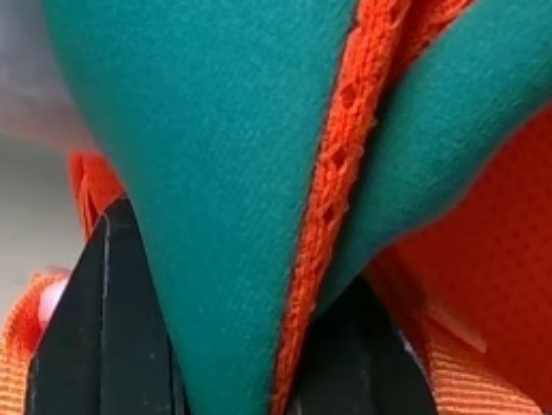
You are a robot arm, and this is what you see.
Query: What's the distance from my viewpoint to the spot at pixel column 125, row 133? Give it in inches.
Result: 3.2
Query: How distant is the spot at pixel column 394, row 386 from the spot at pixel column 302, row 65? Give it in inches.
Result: 1.3
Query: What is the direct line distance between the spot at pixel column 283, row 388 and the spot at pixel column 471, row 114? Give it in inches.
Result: 1.2
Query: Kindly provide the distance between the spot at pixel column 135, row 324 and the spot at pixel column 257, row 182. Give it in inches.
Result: 0.9
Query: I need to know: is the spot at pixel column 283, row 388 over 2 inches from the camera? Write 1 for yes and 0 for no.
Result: 1
